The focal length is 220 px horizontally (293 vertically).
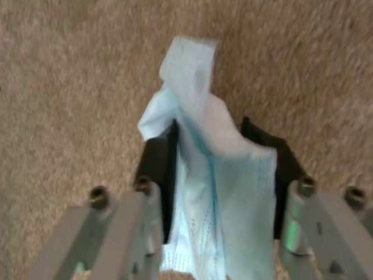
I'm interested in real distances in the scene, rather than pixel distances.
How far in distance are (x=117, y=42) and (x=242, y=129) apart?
0.301ft

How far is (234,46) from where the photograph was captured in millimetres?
120

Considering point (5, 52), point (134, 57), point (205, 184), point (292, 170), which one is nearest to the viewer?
point (292, 170)

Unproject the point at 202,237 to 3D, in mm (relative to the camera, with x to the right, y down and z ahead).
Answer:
(8, 38, 113)

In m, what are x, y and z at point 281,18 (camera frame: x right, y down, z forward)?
(0.049, -0.047, 0.111)

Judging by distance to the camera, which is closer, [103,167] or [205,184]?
[205,184]

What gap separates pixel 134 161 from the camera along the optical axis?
0.153m

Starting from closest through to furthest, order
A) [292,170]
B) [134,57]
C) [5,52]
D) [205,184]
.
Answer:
[292,170], [205,184], [134,57], [5,52]

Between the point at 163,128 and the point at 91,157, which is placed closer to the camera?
the point at 163,128

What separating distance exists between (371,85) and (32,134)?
0.231m

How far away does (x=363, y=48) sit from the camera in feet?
0.329

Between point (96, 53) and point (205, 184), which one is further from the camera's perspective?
point (96, 53)

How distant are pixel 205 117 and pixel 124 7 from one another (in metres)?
0.079

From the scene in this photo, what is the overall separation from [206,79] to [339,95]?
6.6 cm

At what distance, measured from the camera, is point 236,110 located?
12.5 cm

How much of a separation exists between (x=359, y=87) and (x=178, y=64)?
3.51 inches

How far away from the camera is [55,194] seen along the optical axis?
0.598 ft

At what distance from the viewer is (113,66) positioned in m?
0.149

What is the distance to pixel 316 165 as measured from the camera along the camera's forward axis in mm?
113

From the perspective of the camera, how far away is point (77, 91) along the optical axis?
161 mm

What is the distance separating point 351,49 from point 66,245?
0.434 ft

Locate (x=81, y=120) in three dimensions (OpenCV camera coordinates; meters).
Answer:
(-0.078, -0.011, 0.164)

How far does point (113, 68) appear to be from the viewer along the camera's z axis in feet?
0.489
